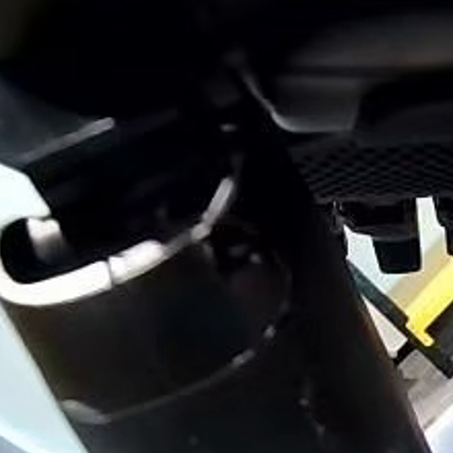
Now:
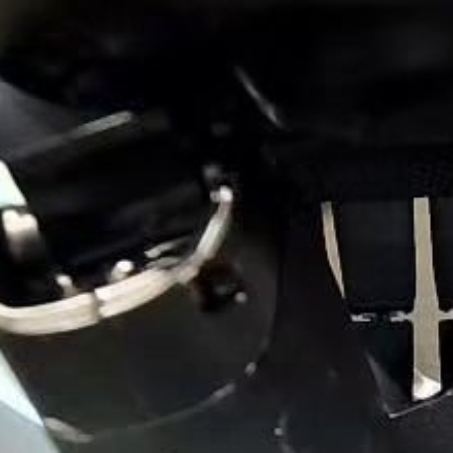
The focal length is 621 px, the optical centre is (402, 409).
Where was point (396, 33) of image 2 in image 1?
on the gripper
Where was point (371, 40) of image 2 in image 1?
on the gripper
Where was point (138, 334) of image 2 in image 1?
on the gripper
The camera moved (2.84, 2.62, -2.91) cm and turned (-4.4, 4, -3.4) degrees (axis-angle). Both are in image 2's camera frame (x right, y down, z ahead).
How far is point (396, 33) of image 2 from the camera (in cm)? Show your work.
In image 1: it moves with the camera, so can't triangulate
Estimated depth: about 4.8 cm
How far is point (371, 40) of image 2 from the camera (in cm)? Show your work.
In image 1: it moves with the camera, so can't triangulate
Estimated depth: about 4.8 cm
